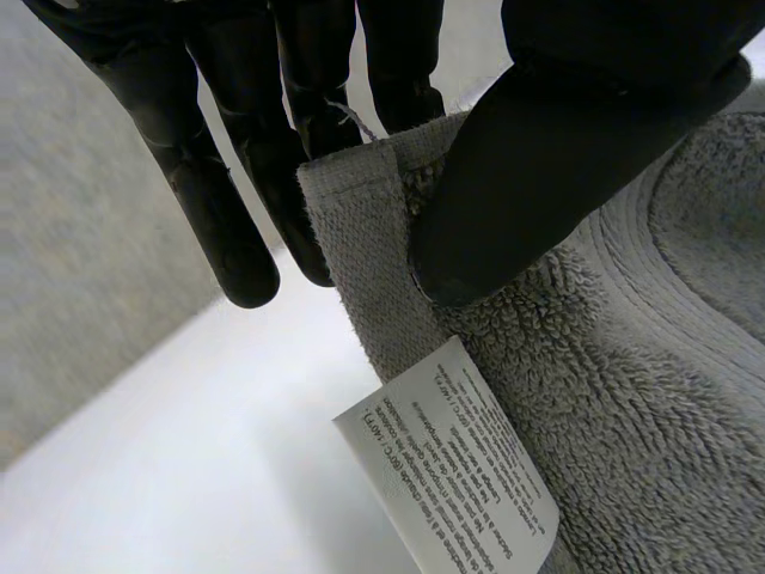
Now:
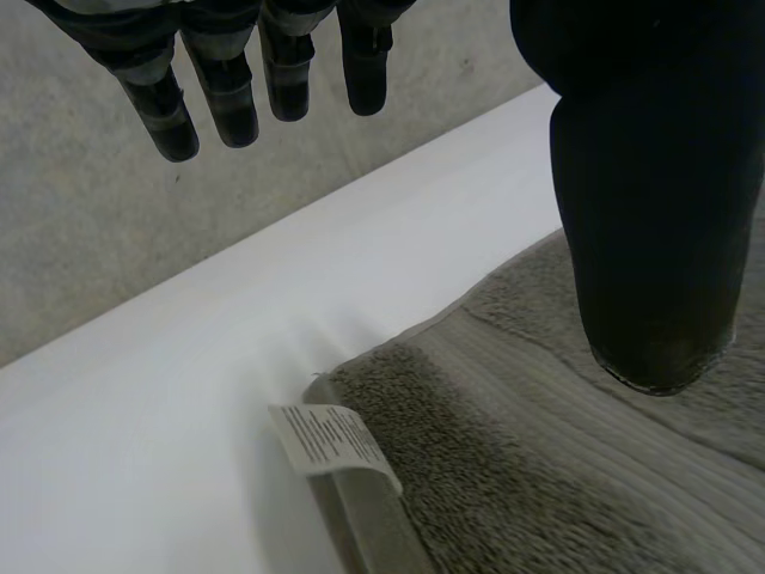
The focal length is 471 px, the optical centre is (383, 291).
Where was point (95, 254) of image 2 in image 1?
[96, 325]
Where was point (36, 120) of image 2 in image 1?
[18, 208]
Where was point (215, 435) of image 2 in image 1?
[273, 490]
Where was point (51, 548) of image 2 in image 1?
out of view
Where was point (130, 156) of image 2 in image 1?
[115, 225]
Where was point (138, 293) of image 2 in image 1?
[144, 355]
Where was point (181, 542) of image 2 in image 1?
out of view
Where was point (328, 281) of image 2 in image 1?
[337, 320]
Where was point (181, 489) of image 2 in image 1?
[256, 548]
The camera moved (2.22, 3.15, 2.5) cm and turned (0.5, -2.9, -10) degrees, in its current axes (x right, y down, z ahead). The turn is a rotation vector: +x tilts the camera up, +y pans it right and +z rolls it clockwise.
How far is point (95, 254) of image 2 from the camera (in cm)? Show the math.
In image 1: (96, 325)
Lens distortion: small
With the camera's turn undone = (96, 325) rotated by (-0.5, 2.9, 10) degrees = (126, 281)
Disparity in x = 126 - 95 = 31 px
Pixels from centre = 126 - 383 = -257 px
Depth = (focal length * move right - pixels from centre * move ahead) / disparity = (471 * 2.22 - (-257) * 2.5) / 31 = (1045.62 - (-642.5)) / 31 = 1688.12 / 31 = 54.5 cm
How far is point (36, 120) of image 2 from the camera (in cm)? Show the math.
In image 1: (18, 208)
Lens distortion: small
With the camera's turn undone = (18, 208) rotated by (-0.5, 2.9, 10) degrees = (74, 157)
Disparity in x = 74 - 36 = 38 px
Pixels from centre = 74 - 383 = -309 px
Depth = (focal length * move right - pixels from centre * move ahead) / disparity = (471 * 2.22 - (-309) * 2.5) / 38 = (1045.62 - (-772.5)) / 38 = 1818.12 / 38 = 47.8 cm
